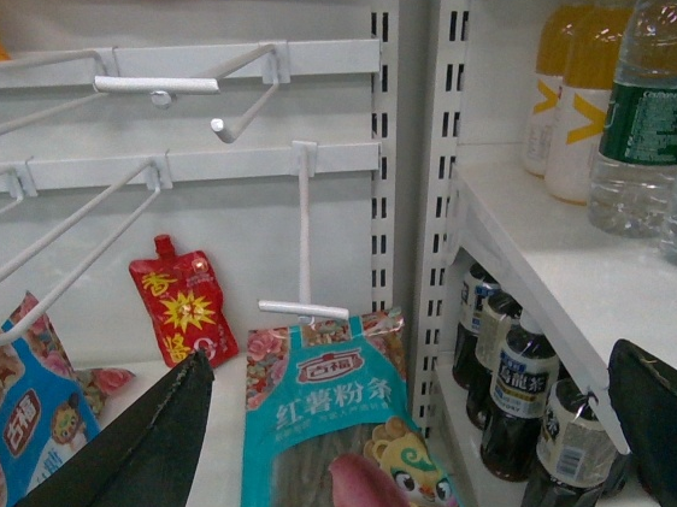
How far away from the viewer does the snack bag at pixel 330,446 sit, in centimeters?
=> The snack bag at pixel 330,446 sits about 44.4 cm away.
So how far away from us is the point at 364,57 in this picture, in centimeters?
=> Its depth is about 45.7 cm.
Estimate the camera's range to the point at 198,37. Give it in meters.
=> I'd say 0.451 m.
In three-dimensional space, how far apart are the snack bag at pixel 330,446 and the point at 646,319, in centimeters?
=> Somewhere around 28.7 cm.
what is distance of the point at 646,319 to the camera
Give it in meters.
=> It's about 0.284 m away.
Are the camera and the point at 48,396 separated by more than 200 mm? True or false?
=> true
